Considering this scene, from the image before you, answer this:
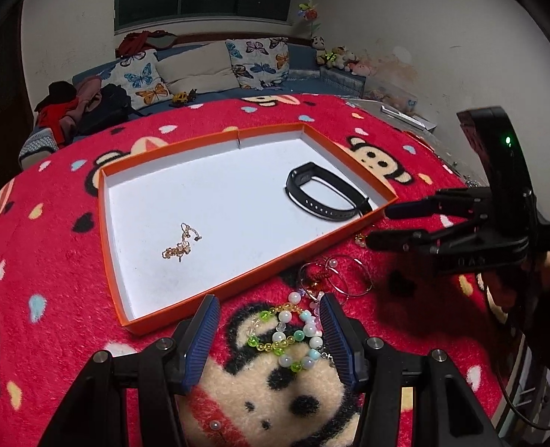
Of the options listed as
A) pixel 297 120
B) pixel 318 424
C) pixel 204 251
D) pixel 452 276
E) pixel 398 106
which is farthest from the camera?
pixel 398 106

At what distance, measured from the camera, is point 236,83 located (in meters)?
1.540

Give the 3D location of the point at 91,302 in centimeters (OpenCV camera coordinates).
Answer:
(-15.6, 6.4, 14.0)

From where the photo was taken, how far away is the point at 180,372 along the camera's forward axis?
0.062 metres

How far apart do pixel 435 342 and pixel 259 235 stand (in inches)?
8.07

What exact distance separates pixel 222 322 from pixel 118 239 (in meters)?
0.128

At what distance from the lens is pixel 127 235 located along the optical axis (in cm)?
18.7

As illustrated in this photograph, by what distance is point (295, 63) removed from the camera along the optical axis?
1.855 m

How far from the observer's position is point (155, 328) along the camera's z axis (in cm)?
13.5

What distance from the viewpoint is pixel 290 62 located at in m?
1.829

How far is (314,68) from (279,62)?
1.716 feet

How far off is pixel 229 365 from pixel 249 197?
0.167m

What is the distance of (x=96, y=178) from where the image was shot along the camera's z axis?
23.8cm

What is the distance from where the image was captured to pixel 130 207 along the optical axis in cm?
21.0

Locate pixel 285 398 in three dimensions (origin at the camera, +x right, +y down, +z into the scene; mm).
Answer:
(8, 119, 123)

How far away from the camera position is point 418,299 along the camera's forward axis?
0.191 m

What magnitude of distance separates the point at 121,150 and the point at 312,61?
7.743ft

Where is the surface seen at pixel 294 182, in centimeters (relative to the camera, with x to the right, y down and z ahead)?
(2.2, -4.6, 25.1)

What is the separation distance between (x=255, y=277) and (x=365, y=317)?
10.1 centimetres

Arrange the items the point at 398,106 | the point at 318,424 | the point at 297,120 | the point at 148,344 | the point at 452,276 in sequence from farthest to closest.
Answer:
the point at 398,106
the point at 297,120
the point at 452,276
the point at 148,344
the point at 318,424

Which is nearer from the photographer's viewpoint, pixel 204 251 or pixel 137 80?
pixel 204 251

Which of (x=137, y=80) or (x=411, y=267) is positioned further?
(x=137, y=80)
